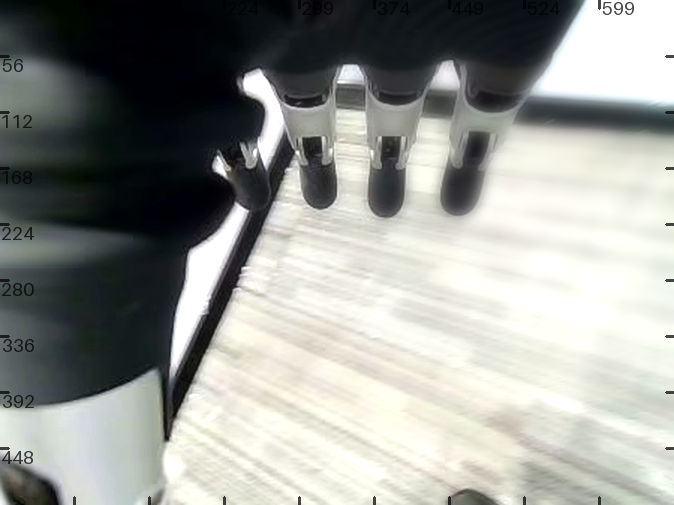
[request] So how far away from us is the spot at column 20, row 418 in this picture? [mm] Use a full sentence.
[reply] From the viewpoint of this photo, the spot at column 20, row 418 is 62 millimetres away.
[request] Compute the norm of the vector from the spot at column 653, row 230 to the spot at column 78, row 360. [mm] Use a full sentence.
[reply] As the crow flies, the spot at column 653, row 230 to the spot at column 78, row 360 is 671 millimetres.
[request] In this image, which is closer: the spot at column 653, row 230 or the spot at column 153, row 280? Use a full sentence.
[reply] In the depth comparison of the spot at column 653, row 230 and the spot at column 153, row 280, the closer one is the spot at column 153, row 280.
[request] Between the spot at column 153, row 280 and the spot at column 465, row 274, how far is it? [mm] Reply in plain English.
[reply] Straight-line distance, the spot at column 465, row 274 to the spot at column 153, row 280: 640 millimetres.
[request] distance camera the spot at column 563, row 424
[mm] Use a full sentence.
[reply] The camera's distance to the spot at column 563, row 424 comes out to 529 millimetres.
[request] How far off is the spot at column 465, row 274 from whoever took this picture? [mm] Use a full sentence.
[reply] The spot at column 465, row 274 has a depth from the camera of 668 millimetres.
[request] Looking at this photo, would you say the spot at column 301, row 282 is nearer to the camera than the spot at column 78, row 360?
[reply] No.
